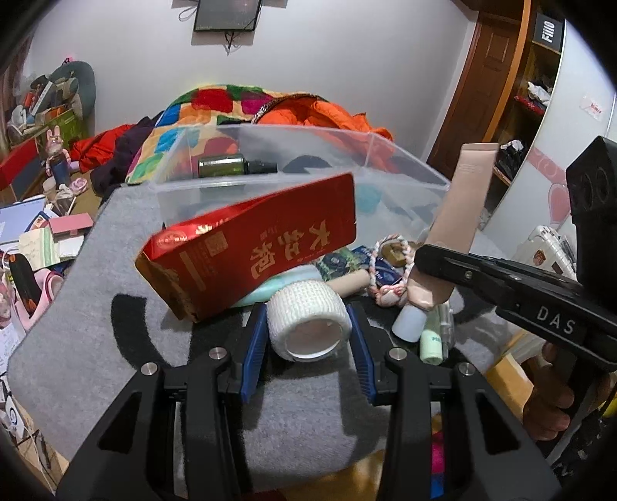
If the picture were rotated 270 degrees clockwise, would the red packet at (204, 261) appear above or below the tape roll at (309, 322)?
below
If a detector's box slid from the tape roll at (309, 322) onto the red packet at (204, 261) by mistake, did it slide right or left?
left
